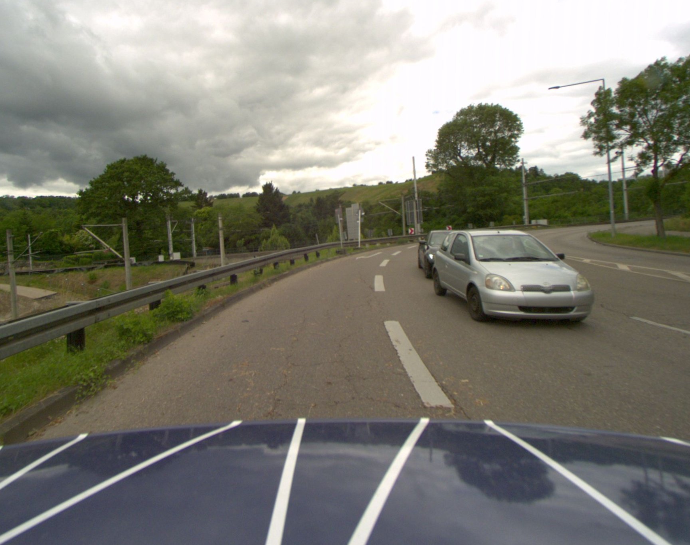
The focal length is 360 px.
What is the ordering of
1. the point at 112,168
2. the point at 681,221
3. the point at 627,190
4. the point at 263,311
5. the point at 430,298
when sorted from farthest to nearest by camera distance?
the point at 627,190, the point at 112,168, the point at 681,221, the point at 430,298, the point at 263,311

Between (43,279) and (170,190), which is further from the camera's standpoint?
(170,190)

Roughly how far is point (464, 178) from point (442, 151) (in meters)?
7.16

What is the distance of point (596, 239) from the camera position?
28.5 m

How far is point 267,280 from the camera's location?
11.4 metres

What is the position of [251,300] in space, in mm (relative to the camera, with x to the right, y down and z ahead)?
(-2435, 694, 9202)

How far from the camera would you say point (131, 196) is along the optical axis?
59.0m

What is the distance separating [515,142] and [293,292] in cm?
7206

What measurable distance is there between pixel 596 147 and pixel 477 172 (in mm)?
52529

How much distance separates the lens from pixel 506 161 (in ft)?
243

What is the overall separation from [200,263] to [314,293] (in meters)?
43.2

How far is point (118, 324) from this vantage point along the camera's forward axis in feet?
16.0

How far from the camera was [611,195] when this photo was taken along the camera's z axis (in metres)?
27.4

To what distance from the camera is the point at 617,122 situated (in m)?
19.7

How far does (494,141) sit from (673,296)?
6914 centimetres

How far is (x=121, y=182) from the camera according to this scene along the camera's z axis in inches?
2157

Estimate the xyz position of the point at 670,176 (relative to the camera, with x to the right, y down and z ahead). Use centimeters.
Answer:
(1819, -558, 2260)

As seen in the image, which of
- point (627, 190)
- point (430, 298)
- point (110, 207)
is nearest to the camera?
point (430, 298)

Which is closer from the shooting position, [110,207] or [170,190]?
[110,207]

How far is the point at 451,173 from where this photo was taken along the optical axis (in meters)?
77.8

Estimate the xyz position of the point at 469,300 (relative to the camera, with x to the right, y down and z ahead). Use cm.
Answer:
(200, 44, 642)

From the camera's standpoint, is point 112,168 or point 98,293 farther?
point 112,168

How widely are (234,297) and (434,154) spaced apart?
76300mm
